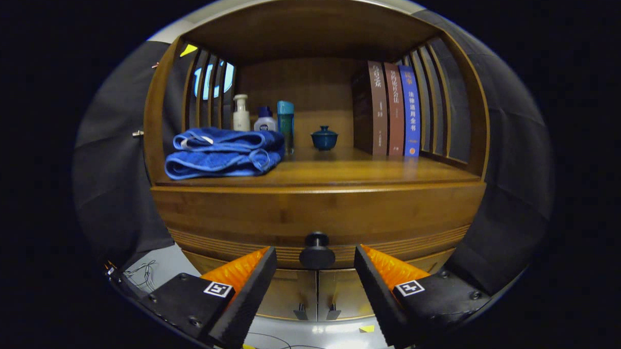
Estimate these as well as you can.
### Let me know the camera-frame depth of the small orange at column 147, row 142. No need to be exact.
I can't spot any small orange.

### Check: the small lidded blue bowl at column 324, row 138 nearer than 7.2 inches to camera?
No.

